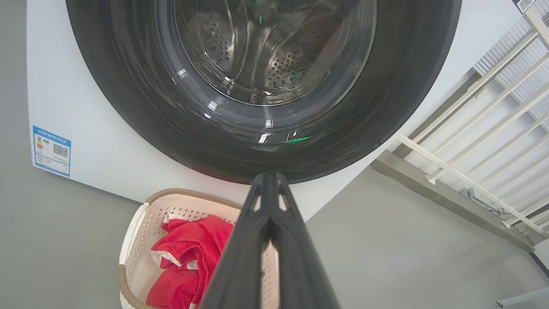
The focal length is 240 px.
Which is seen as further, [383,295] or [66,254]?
[383,295]

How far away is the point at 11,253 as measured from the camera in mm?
353

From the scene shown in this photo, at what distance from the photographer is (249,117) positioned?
42.9 cm

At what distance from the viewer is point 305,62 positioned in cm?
38.9

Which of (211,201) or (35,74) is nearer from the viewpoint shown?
(35,74)

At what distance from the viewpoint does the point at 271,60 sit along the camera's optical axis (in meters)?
0.395

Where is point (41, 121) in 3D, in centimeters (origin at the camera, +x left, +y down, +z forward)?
(40.7, -5.8, 39.6)

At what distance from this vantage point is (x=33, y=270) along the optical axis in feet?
1.170

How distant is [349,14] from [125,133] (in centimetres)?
41.1

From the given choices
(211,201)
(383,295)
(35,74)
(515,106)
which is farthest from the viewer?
(515,106)

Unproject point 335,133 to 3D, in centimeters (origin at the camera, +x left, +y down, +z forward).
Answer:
(-10.4, -3.5, 41.3)

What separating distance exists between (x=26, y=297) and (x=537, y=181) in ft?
7.821

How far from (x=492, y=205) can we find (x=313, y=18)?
6.559ft

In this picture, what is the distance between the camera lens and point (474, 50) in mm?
329

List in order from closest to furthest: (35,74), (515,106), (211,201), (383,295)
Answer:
(35,74) → (211,201) → (383,295) → (515,106)

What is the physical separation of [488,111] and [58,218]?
1852 mm

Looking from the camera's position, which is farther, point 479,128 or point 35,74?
point 479,128

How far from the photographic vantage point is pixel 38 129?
1.334 feet

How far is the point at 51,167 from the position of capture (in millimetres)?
459

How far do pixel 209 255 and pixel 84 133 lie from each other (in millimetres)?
314

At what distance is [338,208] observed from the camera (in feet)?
3.373

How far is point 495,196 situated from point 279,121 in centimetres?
190.9

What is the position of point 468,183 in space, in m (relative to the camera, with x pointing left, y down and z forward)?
(-1.250, 0.187, 1.533)
